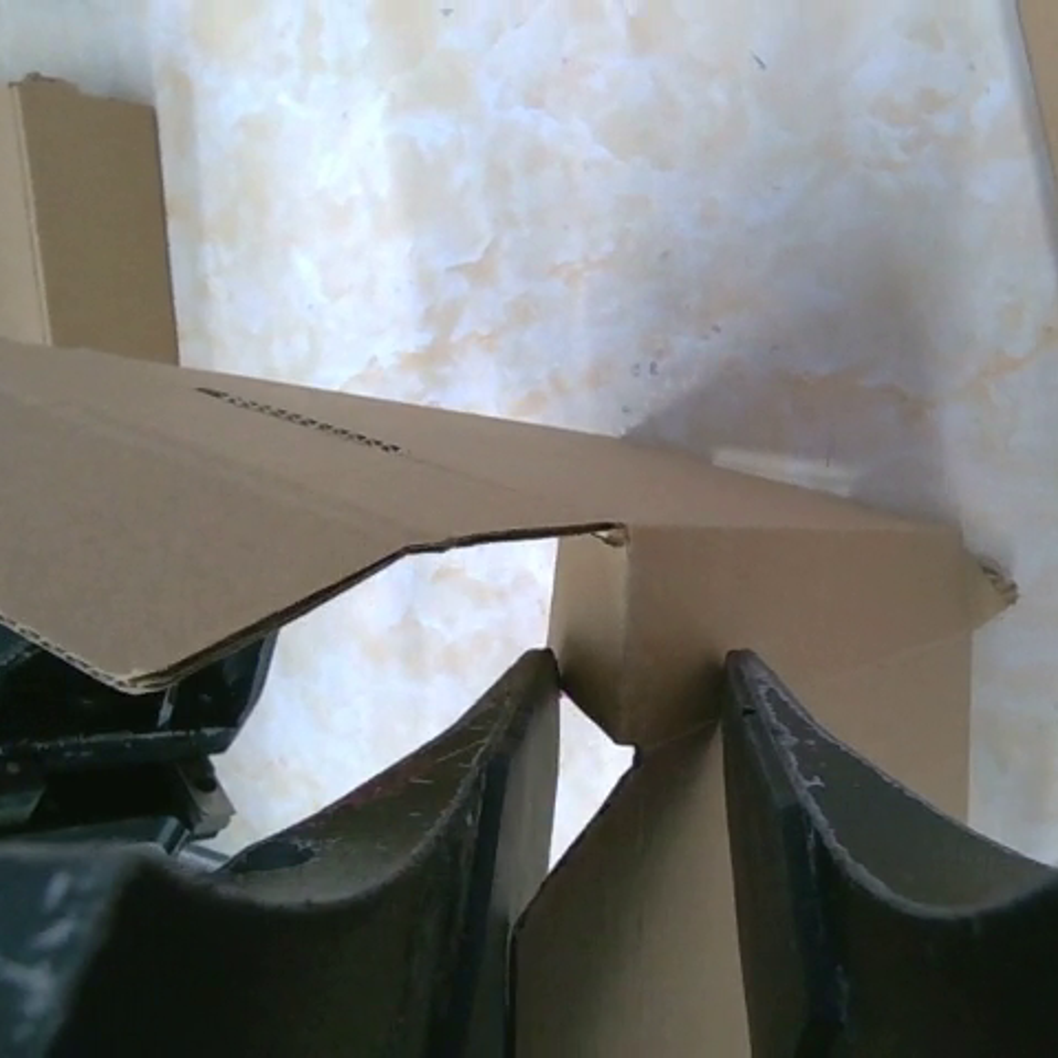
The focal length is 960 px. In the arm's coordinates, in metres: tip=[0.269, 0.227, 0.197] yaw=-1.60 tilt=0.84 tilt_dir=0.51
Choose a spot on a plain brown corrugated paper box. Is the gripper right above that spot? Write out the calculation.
Plain brown corrugated paper box: pixel (137, 501)
Spot straight below the gripper: (640, 666)
Offset right in the image ~ -0.043 m
Offset up in the image ~ 0.029 m
Image right, in the arm's axes = (cos(yaw), sin(yaw)) = (cos(-1.60), sin(-1.60)) = (-0.029, -1.000)
Image up, in the arm's axes = (-sin(yaw), cos(yaw)) = (1.000, -0.029)
Move = offset right * image right + offset up * image up = -0.043 * (-0.029, -1.000) + 0.029 * (1.000, -0.029) = (0.030, 0.042) m
Goal = tip + move = (0.269, 0.227) + (0.030, 0.042) = (0.299, 0.269) m
Length of the move = sqrt(0.030**2 + 0.042**2) = 0.052 m
Lined up (within 0.02 m)? 0.052 >= 0.02, so no
